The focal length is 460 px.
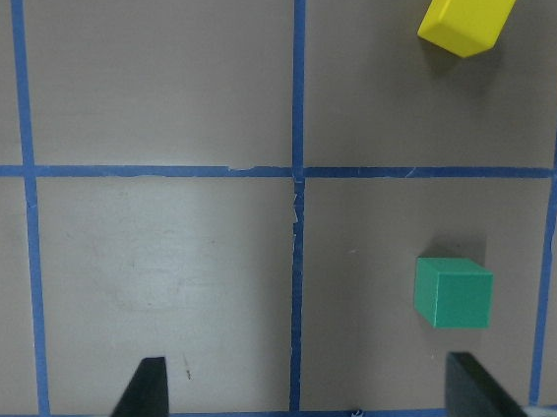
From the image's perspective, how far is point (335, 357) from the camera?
1.472 ft

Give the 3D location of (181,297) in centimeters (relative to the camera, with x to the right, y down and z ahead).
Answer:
(-9.1, 8.4, 43.0)

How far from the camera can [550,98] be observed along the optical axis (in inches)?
16.59

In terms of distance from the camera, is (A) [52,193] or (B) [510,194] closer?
(A) [52,193]

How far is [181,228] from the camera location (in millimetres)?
419

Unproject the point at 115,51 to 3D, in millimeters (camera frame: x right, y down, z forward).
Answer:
(-141, -136, 391)

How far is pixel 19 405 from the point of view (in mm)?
437

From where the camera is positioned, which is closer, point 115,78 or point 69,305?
point 115,78

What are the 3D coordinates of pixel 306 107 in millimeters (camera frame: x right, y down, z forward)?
(25, -91, 409)

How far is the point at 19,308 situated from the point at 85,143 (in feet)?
0.55

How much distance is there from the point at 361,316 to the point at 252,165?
0.18 m

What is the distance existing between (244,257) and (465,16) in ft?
0.90

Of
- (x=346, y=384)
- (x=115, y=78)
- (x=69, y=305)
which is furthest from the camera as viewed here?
(x=346, y=384)

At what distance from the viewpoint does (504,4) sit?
35.6cm

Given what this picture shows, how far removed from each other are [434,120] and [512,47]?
9.4cm

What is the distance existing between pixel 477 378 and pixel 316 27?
13.41 inches

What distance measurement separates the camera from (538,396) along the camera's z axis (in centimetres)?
46.9

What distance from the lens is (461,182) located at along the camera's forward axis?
1.406ft

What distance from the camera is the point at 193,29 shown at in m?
0.39

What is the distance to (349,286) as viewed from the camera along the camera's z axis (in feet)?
1.44

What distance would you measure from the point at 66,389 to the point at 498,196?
45.1cm

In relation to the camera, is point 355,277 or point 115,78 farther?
point 355,277

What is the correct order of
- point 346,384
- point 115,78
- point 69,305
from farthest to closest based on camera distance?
point 346,384
point 69,305
point 115,78
